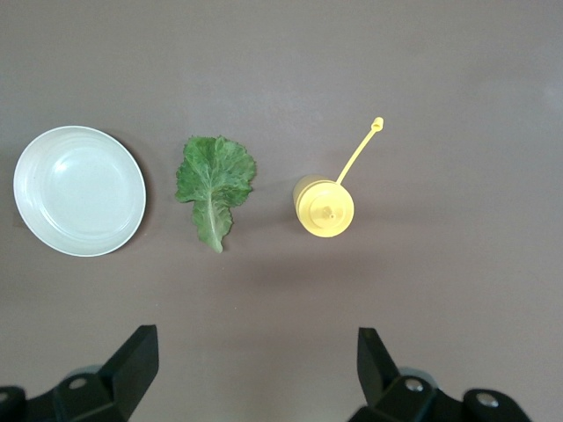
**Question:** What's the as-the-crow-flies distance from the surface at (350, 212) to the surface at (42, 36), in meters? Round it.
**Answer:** 0.51

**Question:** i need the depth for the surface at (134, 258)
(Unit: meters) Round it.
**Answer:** 0.55

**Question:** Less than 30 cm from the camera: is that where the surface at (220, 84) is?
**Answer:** No.

